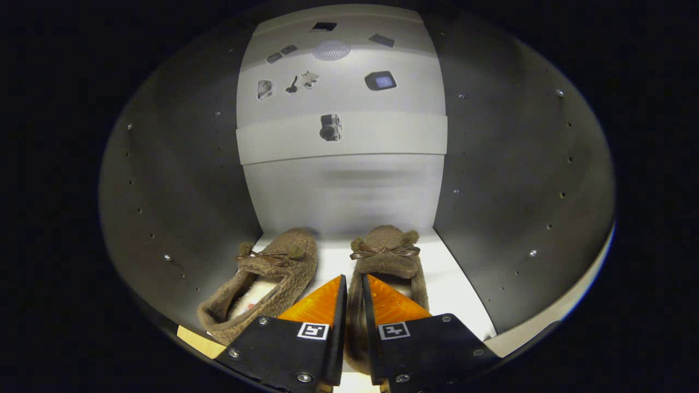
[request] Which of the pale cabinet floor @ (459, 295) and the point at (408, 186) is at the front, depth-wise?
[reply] The pale cabinet floor @ (459, 295) is the nearer one.
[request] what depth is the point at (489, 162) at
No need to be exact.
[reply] That's 154 mm.
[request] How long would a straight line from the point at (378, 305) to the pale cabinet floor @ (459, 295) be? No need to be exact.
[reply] That's roughly 154 mm.
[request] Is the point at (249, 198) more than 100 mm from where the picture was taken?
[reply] yep
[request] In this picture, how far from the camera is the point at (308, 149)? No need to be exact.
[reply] 253 mm, roughly.
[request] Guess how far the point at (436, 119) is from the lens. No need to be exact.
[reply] Somewhere near 229 mm.
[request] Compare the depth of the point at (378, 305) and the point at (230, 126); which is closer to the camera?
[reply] The point at (378, 305) is the nearer one.
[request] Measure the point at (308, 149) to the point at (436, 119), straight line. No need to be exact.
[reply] Around 206 mm, point to point.
